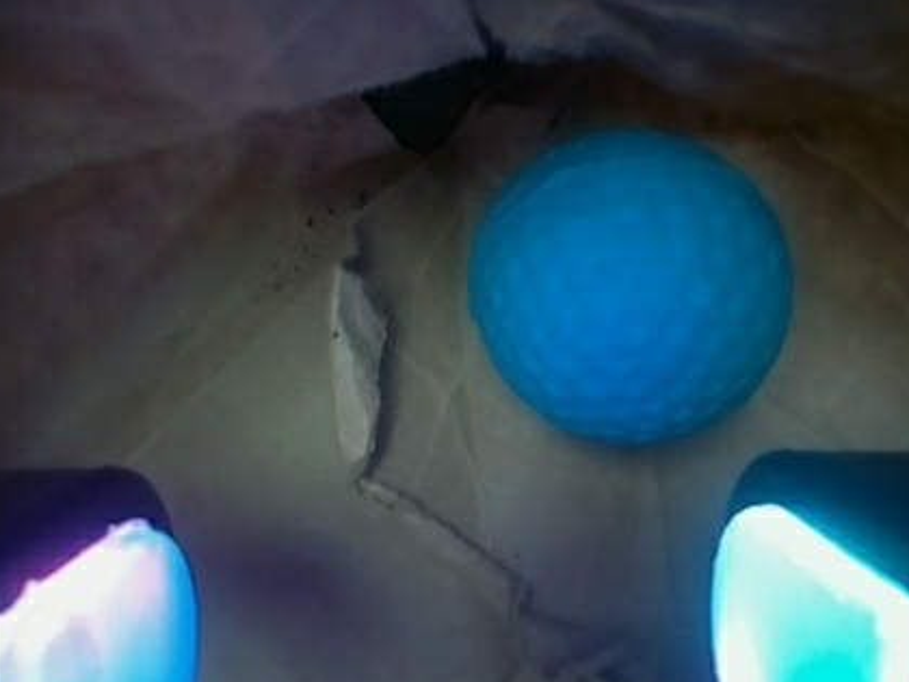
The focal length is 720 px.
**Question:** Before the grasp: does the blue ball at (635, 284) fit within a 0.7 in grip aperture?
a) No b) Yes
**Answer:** a

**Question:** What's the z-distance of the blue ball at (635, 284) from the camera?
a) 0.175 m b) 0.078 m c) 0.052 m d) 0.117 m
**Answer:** b

